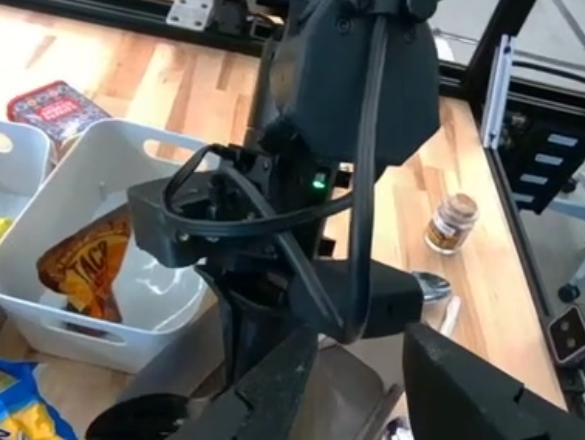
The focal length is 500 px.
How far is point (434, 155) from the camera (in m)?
0.643
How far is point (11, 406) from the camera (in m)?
0.292
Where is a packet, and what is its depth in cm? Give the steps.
Location: (81, 262)
Edges: (43, 255), (121, 263)
Apparent span = √((121 − 43)² + (263 − 255)²) = 78 px
Physical span ≈ 5.1 cm
Distance = focal length × physical span ÷ apparent span = 500 × 5.1 ÷ 78 = 32.7 cm
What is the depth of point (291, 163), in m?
0.255
